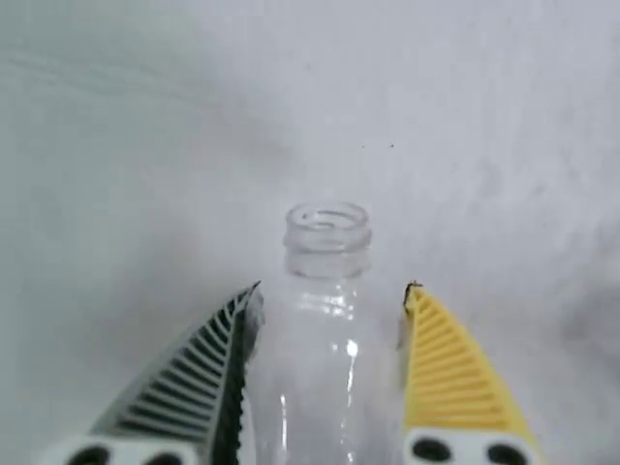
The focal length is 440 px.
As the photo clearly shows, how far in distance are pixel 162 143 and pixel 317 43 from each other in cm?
8.2

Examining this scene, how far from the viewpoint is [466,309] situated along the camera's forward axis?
19.8 centimetres

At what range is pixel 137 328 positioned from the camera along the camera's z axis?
0.721 feet

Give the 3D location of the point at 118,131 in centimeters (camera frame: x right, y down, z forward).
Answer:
(-8.8, -4.7, 20.0)

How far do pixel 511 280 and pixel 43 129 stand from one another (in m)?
0.224

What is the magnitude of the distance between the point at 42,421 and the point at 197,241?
14.2 centimetres

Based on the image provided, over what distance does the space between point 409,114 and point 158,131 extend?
0.111 m

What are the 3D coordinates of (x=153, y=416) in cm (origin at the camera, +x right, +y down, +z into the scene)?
(-3.0, 3.4, 8.2)

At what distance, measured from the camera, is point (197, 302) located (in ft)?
0.699

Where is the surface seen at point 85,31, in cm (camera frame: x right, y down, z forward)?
(-9.9, -9.0, 19.3)

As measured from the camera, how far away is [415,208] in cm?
19.1

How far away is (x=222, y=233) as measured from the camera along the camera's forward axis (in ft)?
0.670

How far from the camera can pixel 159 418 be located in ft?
0.270

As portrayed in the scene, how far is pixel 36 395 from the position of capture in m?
0.238

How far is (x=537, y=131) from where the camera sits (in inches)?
7.06

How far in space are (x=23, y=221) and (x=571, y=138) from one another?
252 mm

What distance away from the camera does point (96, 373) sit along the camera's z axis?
0.229 m

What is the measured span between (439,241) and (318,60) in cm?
9.4
